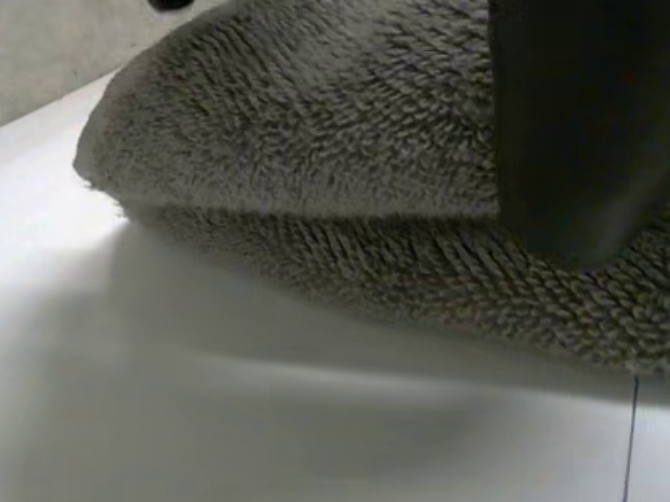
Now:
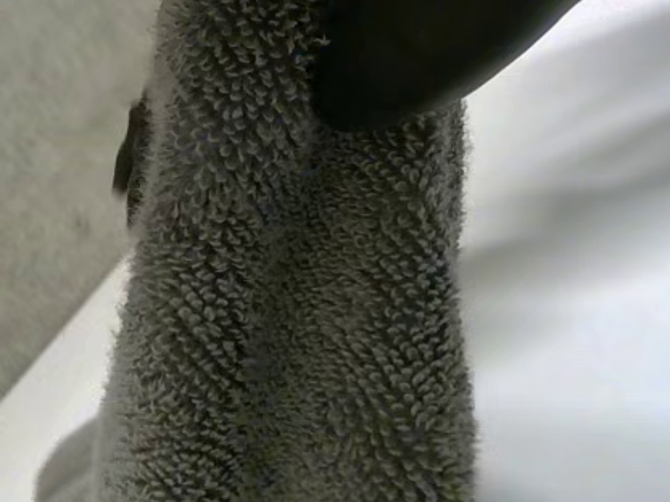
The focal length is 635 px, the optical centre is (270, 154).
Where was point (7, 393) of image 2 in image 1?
out of view
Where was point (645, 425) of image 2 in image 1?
out of view
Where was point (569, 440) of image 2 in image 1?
out of view
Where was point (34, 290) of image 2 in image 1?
out of view
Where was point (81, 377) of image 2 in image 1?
out of view
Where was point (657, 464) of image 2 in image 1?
out of view
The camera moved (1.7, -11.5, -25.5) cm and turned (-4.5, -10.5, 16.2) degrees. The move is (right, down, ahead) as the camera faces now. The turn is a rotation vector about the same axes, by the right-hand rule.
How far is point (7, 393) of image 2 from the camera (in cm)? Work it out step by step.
Same point in image 1: out of view, so can't triangulate
Estimated depth ≈ 72.2 cm
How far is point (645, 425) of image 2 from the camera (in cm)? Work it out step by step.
Same point in image 1: out of view, so can't triangulate
Estimated depth ≈ 35.9 cm
